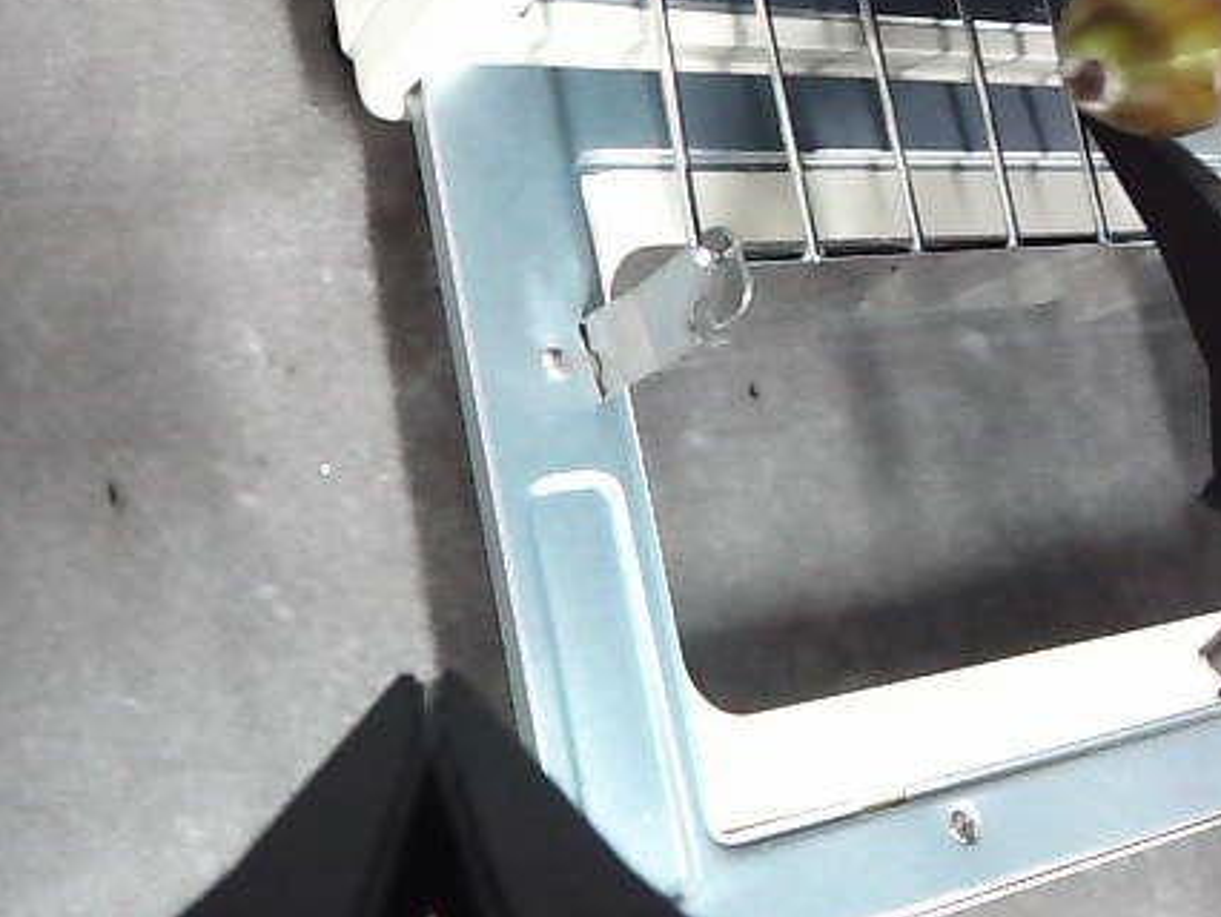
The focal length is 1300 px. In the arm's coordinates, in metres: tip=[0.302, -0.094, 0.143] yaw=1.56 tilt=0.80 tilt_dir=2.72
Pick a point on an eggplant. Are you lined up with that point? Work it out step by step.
Eggplant: at (1208, 21)
Going straight down, the gripper lands at: (176, 789)
Gap right in the picture ≈ 0.143 m
Gap up in the picture ≈ 0.121 m
Picture right, in the arm's axes = (cos(yaw), sin(yaw)) = (cos(1.56), sin(1.56)) = (0.011, 1.000)
Picture up, in the arm's axes = (-sin(yaw), cos(yaw)) = (-1.000, 0.011)
Move = gap right * picture right + gap up * picture up = 0.143 * (0.011, 1.000) + 0.121 * (-1.000, 0.011) = (-0.119, 0.144) m
Goal = tip + move = (0.302, -0.094) + (-0.119, 0.144) = (0.183, 0.050) m
Distance to move = sqrt((-0.119)^2 + 0.144^2) = 0.187 m
Lined up (within 0.02 m)? 0.187 >= 0.02, so no
